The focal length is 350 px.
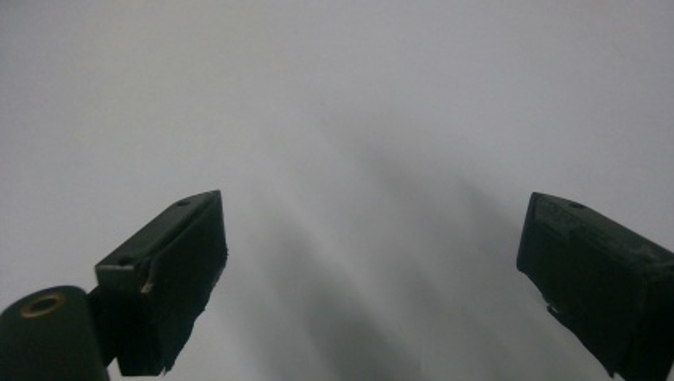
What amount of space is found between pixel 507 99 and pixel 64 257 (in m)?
0.217

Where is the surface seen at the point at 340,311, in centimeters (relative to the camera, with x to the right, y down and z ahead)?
(0.2, 4.6, 13.1)

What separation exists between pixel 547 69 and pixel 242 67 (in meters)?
0.162

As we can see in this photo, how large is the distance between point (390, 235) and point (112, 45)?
0.202 m

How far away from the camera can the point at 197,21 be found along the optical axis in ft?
0.696

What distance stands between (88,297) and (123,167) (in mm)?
125

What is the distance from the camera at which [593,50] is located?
18.0cm

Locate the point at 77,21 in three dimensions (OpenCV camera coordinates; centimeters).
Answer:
(-16.7, -10.9, 22.1)

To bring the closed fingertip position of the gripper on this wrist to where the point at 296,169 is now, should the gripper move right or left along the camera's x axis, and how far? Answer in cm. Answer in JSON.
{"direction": "left", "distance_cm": 2.7}

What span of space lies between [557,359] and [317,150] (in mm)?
124

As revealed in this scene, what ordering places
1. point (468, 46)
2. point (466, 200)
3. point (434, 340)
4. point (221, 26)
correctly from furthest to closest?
point (221, 26) > point (468, 46) > point (466, 200) > point (434, 340)

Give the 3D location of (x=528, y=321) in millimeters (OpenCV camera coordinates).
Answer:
(70, 48, 125)

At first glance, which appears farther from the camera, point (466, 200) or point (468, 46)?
point (468, 46)

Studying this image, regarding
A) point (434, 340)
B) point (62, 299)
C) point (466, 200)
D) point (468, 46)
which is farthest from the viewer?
point (468, 46)

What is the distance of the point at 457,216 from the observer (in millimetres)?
144

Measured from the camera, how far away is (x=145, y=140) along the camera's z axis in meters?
0.174

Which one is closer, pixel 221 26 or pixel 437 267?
pixel 437 267

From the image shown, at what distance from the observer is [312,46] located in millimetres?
195

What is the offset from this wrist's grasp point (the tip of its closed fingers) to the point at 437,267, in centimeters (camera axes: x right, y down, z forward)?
(3.1, 2.4, 2.3)

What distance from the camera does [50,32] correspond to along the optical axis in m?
0.218

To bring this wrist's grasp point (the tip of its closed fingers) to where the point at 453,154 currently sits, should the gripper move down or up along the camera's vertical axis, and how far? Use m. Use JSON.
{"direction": "up", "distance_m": 0.023}

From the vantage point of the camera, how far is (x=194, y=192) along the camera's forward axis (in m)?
0.159

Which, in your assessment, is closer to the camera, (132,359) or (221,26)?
(132,359)

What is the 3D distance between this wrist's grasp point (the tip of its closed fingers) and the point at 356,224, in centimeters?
3.5

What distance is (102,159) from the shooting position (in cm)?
17.1

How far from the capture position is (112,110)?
18.5 cm
